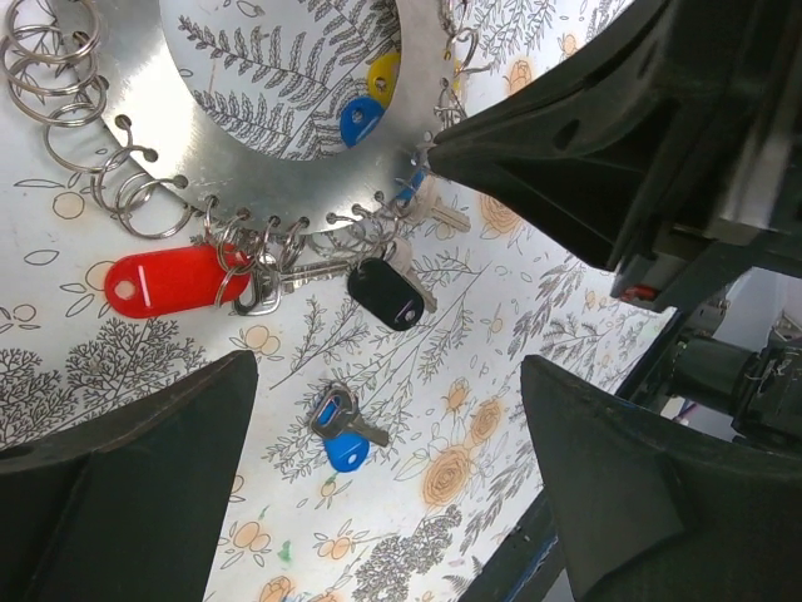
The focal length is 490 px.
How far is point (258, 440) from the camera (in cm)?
21.3
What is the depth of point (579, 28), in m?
0.268
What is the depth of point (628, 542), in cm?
8.2
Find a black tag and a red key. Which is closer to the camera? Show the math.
Black tag: pixel (380, 289), depth ≈ 22.7 cm
Red key: pixel (148, 285), depth ≈ 16.6 cm
Comparison: 16.6 < 22.7
Closer to the camera: red key
